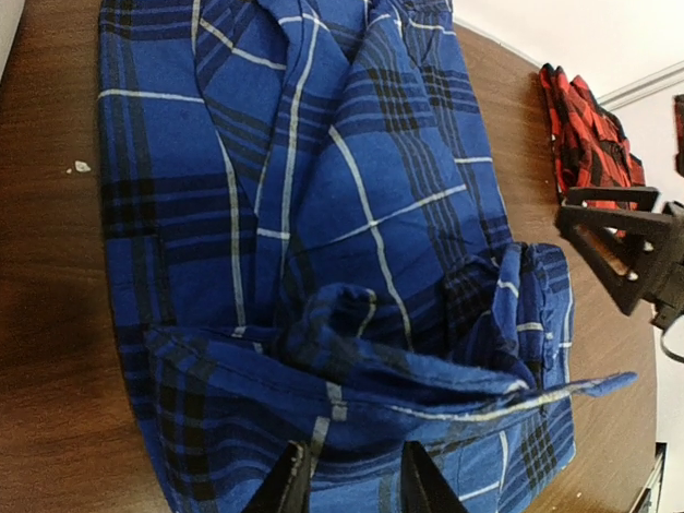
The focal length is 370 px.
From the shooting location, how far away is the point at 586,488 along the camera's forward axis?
29.6 centimetres

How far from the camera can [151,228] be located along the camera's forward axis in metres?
0.137

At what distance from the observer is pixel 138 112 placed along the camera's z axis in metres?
0.139

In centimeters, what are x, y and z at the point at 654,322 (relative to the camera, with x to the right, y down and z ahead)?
(19.5, 4.0, 17.0)

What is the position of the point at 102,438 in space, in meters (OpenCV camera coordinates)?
(-0.103, 0.076, 0.120)

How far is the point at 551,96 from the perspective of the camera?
369mm

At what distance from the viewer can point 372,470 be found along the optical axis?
0.386 feet

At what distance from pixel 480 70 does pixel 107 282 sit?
13.77 inches

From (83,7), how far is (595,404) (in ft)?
1.829

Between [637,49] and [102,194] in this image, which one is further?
[637,49]

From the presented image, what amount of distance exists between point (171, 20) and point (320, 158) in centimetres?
11.7

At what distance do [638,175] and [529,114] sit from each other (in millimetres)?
285

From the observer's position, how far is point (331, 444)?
11.7 centimetres

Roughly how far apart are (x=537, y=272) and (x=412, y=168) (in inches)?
3.81

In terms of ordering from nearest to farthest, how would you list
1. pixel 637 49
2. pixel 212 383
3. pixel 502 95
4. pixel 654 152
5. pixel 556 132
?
pixel 212 383 < pixel 502 95 < pixel 556 132 < pixel 637 49 < pixel 654 152

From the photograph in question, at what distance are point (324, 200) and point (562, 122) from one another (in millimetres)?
342

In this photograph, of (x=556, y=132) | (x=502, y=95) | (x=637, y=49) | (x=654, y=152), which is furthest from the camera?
(x=654, y=152)

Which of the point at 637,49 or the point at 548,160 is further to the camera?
the point at 637,49

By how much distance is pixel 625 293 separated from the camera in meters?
0.177

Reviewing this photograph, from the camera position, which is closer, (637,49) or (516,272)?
(516,272)

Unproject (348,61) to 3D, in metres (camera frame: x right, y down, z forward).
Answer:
(0.003, -0.118, 0.201)

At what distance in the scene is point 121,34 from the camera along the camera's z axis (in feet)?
0.469

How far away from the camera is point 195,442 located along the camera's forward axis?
0.118 meters
